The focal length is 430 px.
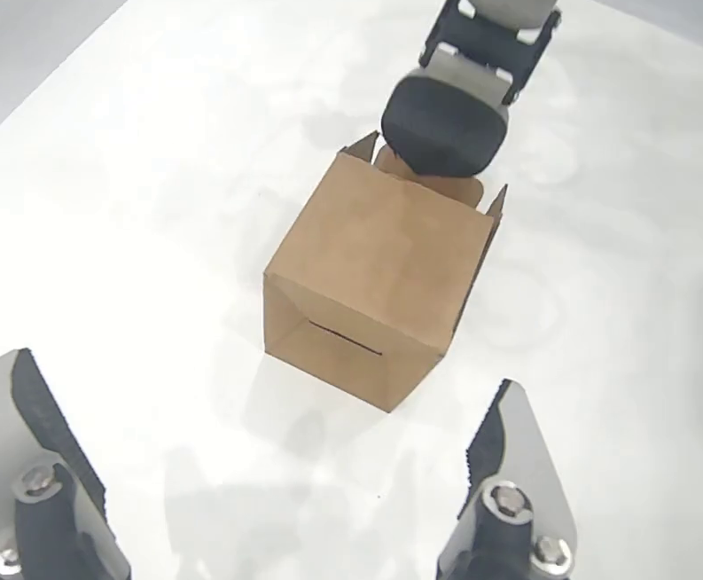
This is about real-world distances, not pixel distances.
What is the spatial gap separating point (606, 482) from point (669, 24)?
226.0cm

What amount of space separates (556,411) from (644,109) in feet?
1.077

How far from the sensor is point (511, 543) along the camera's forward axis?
0.244 feet

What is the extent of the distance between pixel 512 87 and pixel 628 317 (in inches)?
7.05

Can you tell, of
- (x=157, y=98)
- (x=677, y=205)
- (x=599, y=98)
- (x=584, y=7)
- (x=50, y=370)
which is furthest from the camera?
(x=584, y=7)

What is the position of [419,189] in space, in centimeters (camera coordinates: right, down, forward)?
(3.1, -4.6, 21.4)

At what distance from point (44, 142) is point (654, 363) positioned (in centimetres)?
44.7

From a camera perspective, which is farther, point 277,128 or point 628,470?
point 277,128

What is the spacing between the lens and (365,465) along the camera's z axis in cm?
21.7

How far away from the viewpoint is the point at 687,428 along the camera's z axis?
0.270m

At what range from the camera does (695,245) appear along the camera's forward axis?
0.359 metres

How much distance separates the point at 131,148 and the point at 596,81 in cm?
41.8

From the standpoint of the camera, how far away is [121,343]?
22.5cm

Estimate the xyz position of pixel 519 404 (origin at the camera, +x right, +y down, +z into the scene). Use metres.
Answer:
(0.044, 0.030, 0.116)

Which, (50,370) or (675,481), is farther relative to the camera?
(675,481)

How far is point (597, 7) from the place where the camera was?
0.529m

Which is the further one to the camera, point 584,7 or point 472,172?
point 584,7

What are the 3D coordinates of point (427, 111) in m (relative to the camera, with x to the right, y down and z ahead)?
(0.036, -0.085, 0.228)

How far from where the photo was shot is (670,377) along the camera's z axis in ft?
0.946

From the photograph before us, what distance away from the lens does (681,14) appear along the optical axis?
1.947 metres

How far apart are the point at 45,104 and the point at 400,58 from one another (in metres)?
0.298

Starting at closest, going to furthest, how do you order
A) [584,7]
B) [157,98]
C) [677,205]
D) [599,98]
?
[157,98] < [677,205] < [599,98] < [584,7]

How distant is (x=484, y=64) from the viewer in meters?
0.222
